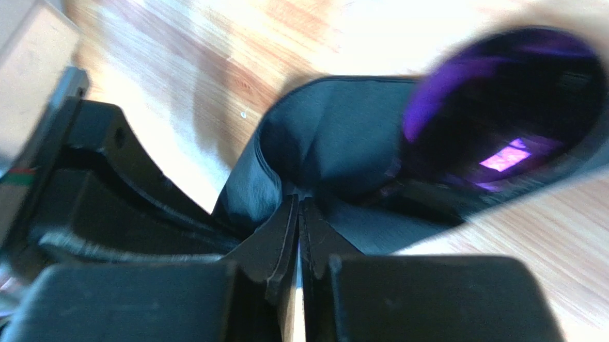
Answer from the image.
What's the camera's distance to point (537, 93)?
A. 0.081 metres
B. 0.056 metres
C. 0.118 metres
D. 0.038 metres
A
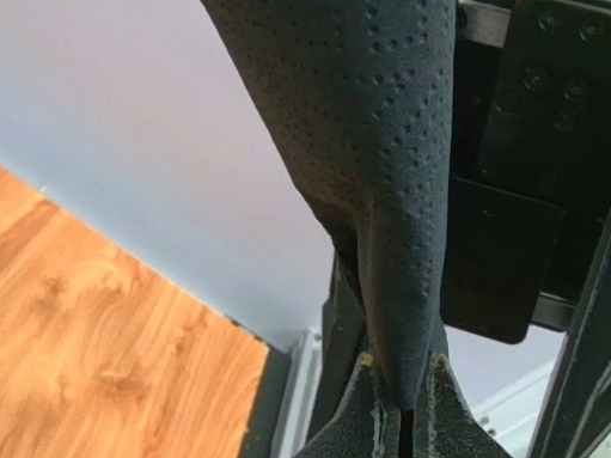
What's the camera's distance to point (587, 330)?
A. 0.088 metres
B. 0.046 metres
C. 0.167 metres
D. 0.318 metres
C
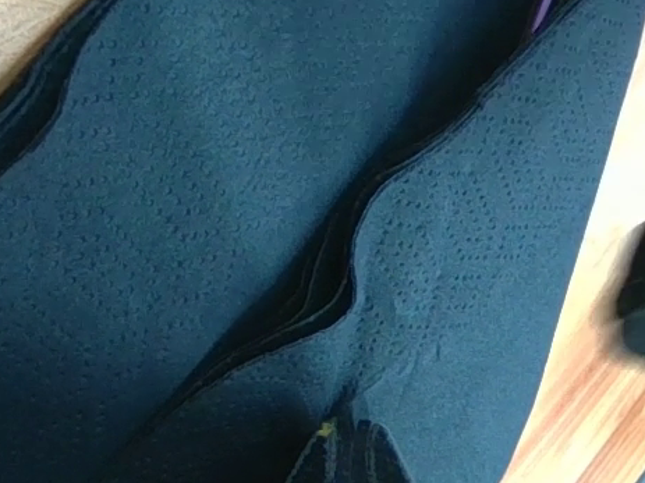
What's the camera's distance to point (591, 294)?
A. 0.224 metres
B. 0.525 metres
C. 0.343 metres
A
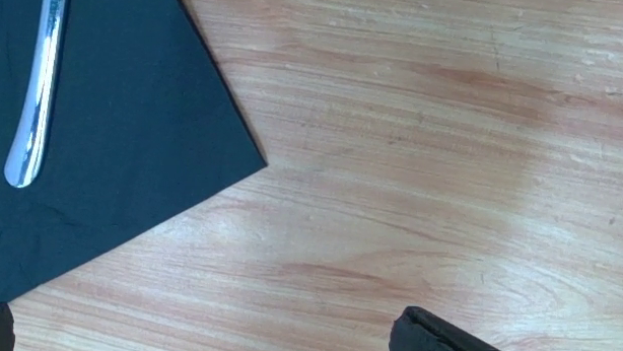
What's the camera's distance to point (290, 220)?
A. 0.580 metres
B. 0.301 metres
B
